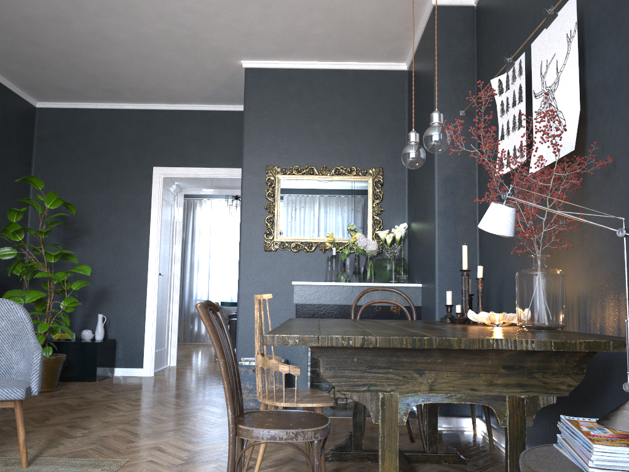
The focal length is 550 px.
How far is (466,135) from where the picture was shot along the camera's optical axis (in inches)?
150

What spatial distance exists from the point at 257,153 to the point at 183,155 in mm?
1512

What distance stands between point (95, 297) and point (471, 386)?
5.13m

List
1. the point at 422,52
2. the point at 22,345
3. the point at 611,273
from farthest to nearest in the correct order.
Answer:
the point at 422,52
the point at 22,345
the point at 611,273

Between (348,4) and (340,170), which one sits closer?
(348,4)

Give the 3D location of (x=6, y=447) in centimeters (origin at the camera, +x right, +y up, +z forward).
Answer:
(-168, -115, 296)

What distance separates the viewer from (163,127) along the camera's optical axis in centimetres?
614

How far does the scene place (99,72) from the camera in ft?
17.5

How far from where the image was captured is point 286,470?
263 centimetres

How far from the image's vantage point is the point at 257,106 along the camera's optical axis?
4.99 metres

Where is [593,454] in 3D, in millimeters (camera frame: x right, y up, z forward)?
(590, -463, 1148)

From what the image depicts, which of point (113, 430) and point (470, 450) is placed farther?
point (113, 430)

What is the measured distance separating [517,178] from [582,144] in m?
0.42

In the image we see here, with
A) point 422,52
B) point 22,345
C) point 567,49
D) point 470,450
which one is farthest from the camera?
point 422,52

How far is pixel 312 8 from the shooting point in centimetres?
410

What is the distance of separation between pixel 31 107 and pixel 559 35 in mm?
5637

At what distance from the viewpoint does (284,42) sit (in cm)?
463

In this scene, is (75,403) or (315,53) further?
(315,53)

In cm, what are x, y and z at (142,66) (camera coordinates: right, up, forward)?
(-161, 160, 516)

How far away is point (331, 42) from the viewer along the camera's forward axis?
4619mm

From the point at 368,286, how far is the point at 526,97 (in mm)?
1833

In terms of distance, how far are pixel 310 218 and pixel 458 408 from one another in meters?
2.06

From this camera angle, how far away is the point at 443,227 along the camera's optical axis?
12.3 feet
